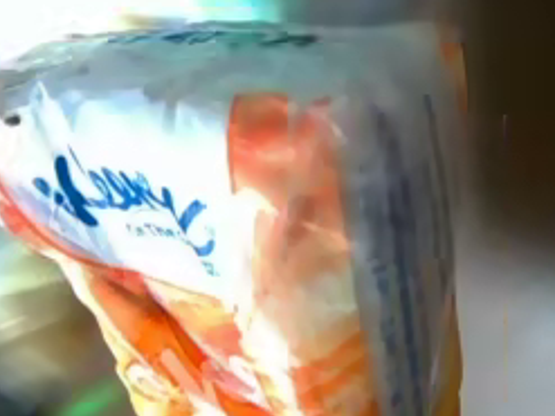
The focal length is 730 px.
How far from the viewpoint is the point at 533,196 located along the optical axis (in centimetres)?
11.5

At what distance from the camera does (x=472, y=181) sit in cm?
12.3

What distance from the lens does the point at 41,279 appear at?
180mm

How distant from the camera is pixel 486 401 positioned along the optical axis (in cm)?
14.0

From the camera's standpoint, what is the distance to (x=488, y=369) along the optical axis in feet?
0.450

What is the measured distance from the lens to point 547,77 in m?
0.106

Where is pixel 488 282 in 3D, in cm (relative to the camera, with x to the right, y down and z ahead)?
(3.9, 1.3, 12.9)

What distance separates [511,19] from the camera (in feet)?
0.350

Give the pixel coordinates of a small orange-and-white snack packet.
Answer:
(248, 255)

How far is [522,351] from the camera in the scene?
0.129m

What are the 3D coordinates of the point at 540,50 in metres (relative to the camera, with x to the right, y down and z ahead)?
(0.039, -0.023, 0.105)
